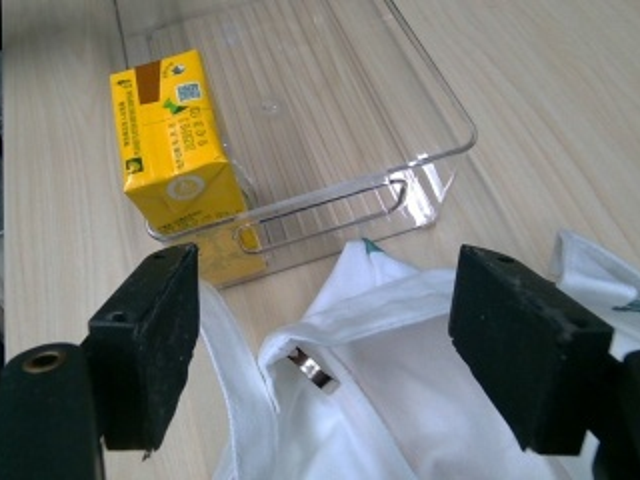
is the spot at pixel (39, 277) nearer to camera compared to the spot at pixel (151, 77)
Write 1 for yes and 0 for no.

0

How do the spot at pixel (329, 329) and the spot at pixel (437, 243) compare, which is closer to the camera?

the spot at pixel (329, 329)

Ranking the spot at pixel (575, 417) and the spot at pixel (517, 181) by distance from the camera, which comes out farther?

the spot at pixel (517, 181)

